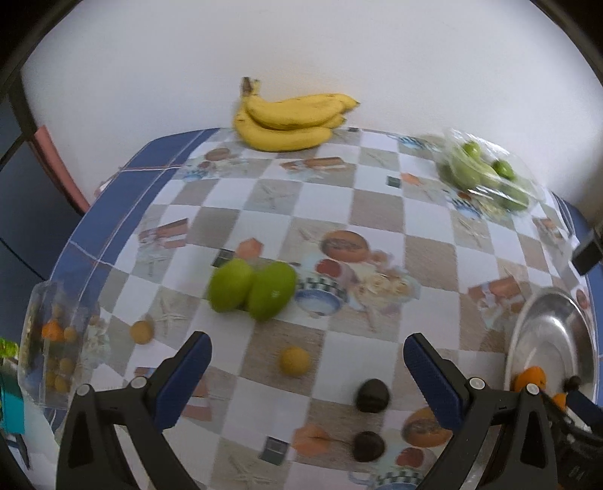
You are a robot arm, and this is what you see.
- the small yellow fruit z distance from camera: 171 millimeters.
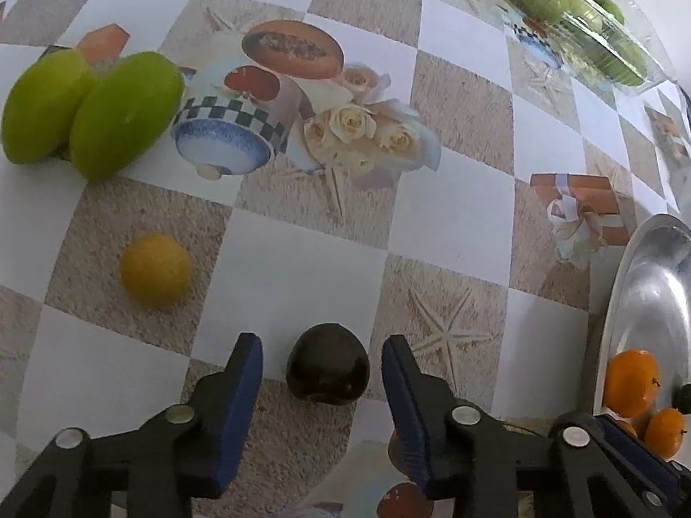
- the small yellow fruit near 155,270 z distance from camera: 118 millimeters.
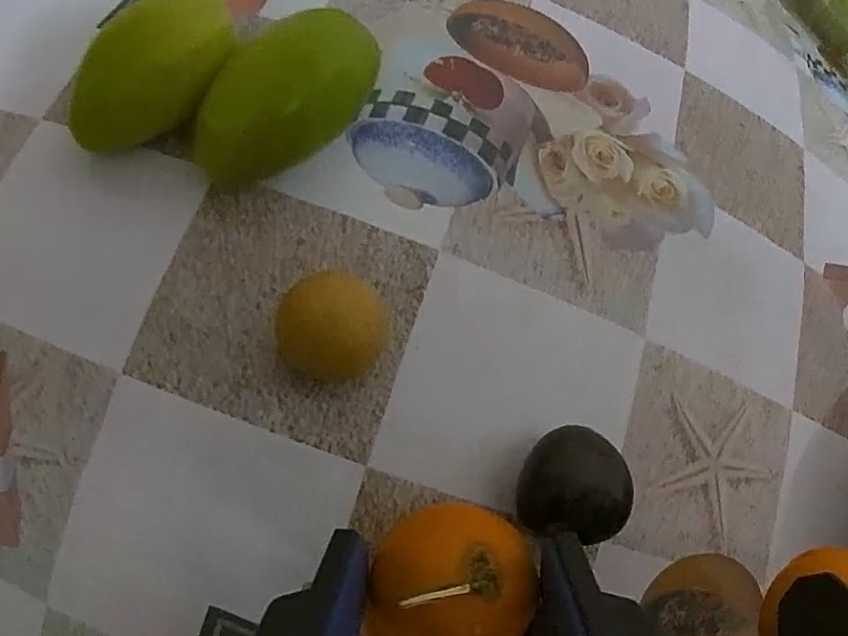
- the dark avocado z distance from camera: 132 millimeters.
